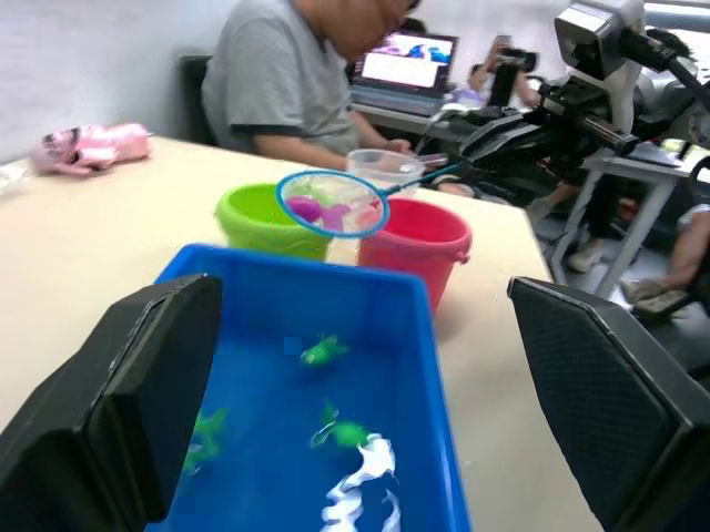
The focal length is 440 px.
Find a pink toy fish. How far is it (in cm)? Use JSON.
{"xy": [84, 150], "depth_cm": 62.8}
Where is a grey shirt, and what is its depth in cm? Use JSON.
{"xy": [274, 82], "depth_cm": 89.9}
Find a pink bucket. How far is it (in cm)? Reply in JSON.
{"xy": [425, 238], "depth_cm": 38.9}
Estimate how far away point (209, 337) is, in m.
0.09
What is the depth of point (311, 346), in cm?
35.3
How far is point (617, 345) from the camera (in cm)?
6.2
